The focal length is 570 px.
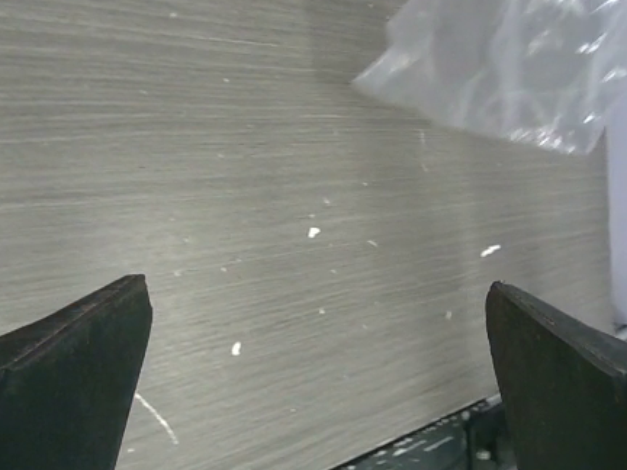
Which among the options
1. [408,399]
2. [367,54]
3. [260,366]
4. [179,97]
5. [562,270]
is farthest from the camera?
[562,270]

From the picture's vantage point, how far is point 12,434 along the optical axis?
84mm

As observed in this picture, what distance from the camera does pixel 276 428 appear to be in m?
0.426

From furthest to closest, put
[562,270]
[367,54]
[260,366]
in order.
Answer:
[562,270] → [367,54] → [260,366]

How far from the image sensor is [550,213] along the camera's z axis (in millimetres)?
668

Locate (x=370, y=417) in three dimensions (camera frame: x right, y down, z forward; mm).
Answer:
(49, 155, 487)

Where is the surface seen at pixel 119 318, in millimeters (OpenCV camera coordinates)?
(-43, 18, 127)

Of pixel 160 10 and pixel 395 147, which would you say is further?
pixel 395 147

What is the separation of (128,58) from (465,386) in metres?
0.432

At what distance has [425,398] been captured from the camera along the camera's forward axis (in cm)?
53.0

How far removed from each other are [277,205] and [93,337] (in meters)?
0.315

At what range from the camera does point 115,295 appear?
126 millimetres

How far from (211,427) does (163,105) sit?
0.717ft

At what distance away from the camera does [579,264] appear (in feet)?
2.346

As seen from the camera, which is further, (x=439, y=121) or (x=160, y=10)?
(x=439, y=121)

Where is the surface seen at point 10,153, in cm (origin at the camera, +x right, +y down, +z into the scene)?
(-16.6, -4.5, 31.3)

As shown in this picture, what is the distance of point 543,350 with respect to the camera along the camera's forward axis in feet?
0.357

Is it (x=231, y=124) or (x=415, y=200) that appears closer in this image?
(x=231, y=124)

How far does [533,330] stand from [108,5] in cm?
32.7

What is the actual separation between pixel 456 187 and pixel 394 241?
0.334 ft

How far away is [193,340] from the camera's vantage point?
1.257 ft

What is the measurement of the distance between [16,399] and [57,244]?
266 mm

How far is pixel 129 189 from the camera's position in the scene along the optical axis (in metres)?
0.355
